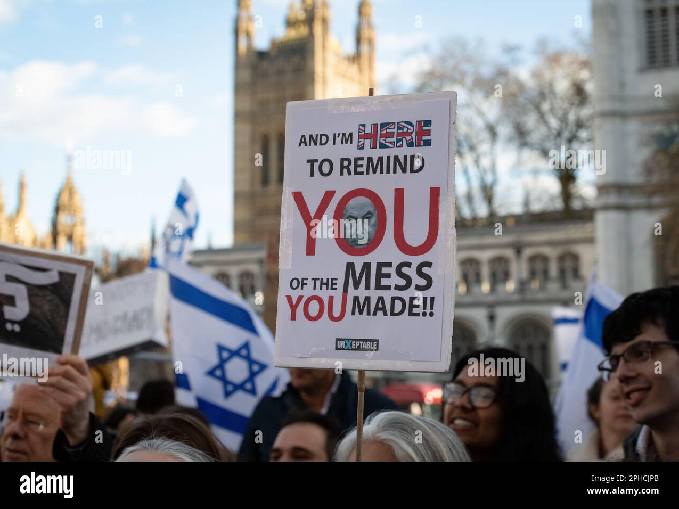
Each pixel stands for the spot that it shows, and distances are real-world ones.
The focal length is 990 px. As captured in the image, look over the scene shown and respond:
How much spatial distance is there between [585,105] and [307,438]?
4460 centimetres

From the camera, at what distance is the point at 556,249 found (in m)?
42.4

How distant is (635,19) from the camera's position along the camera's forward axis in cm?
3457

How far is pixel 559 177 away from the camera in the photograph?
45.2m

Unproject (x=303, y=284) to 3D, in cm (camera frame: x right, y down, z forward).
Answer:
(-10, 8, 271)

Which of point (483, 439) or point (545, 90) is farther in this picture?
point (545, 90)

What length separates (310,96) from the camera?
77.5 meters

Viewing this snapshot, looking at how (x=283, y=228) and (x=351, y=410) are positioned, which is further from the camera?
(x=351, y=410)

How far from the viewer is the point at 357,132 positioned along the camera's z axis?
9.02 feet

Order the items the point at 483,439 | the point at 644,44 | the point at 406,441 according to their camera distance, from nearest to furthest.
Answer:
the point at 406,441
the point at 483,439
the point at 644,44

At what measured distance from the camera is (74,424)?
3478mm

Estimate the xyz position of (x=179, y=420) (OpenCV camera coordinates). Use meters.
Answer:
(-0.51, 0.53, 3.16)

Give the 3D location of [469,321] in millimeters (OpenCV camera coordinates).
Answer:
(5632, 2907, 42595)

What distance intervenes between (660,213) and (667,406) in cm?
3326

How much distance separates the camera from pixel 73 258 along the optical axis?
153 inches

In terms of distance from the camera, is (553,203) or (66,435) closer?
(66,435)

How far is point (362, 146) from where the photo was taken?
108 inches

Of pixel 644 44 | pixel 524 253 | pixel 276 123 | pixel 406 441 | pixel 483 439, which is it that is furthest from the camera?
pixel 276 123

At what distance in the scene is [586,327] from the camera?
7043 millimetres

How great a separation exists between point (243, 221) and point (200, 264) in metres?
27.2

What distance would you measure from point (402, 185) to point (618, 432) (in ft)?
7.41

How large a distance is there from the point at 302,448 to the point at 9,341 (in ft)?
3.94

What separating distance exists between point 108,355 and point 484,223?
39573 mm
